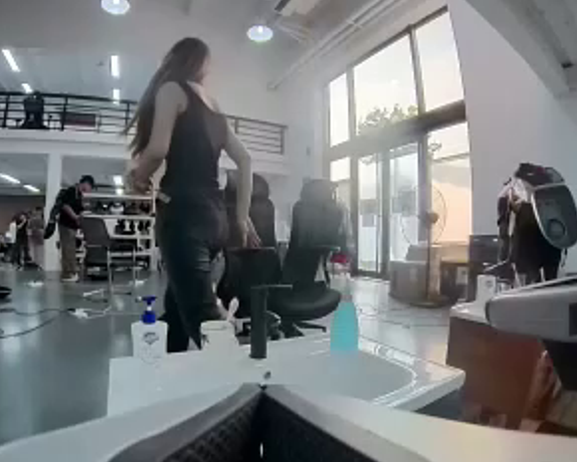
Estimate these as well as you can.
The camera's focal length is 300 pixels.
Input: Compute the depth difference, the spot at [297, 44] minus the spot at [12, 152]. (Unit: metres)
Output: Roughly 2.21 m.
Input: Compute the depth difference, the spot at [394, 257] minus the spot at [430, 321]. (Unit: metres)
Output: Roughly 2.17 m.
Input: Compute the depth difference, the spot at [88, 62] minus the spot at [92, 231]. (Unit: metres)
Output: Roughly 2.37 m.
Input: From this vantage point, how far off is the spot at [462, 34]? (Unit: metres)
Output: The spot at [462, 34] sits about 3.49 m away.
